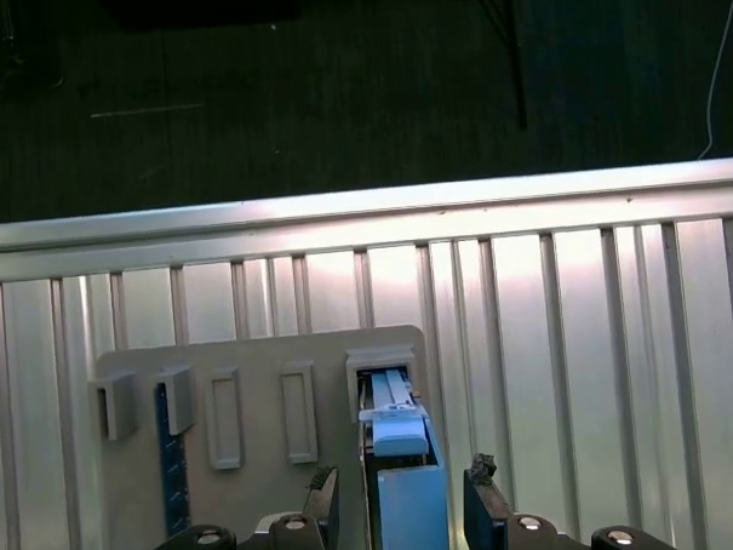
1. what depth is the grey plastic fixture plate at (264, 376) at
Say it as you would aloud.
two hundred ninety-five millimetres
2. What's the distance from my viewpoint to the narrow blue strip at (172, 467)? Say it as you would aloud.
two hundred seventy-eight millimetres
3. distance from camera to the ribbed silver metal worktop at (566, 350)? Say it as you would aloud.
three hundred three millimetres
4. distance from camera to the raised grey bracket at (382, 362)? Say it as you would aloud.
two hundred sixty-three millimetres
5. camera to the spot at pixel (15, 68) distance pls
Say it as you would aloud.
one thousand one hundred fifty-eight millimetres
6. What's the camera's distance to the spot at pixel (74, 35)? Say it as you would aloud.
one thousand one hundred fifty-seven millimetres
